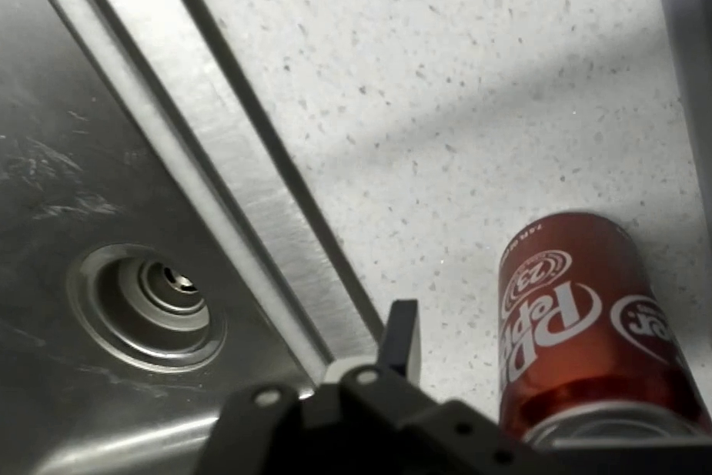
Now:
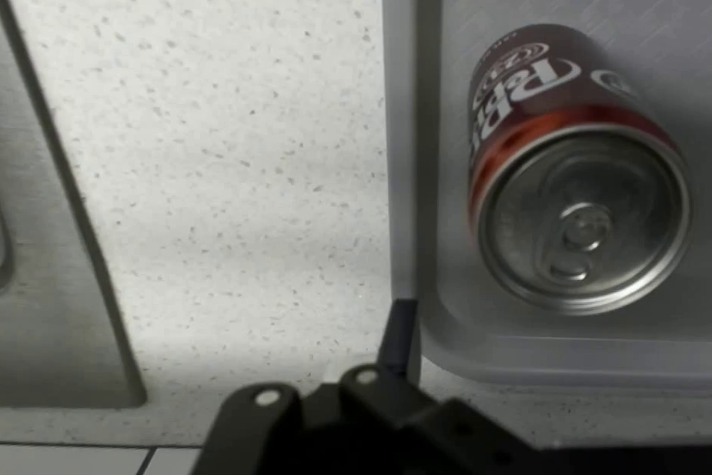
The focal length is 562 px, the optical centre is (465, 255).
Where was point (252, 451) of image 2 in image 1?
on the gripper
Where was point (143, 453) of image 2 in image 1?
out of view
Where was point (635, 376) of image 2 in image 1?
out of view
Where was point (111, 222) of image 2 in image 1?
out of view
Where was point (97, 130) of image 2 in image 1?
hidden
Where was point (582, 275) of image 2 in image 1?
out of view
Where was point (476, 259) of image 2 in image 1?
out of view
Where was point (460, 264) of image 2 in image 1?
out of view
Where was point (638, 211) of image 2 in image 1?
out of view
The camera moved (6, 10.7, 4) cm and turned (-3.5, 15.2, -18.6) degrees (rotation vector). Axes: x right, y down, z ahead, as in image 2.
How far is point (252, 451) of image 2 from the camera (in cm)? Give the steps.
In image 1: it moves with the camera, so can't triangulate
Depth by eye ≈ 9.1 cm
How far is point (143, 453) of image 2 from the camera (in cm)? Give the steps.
In image 1: out of view, so can't triangulate
Depth by eye ≈ 33.8 cm
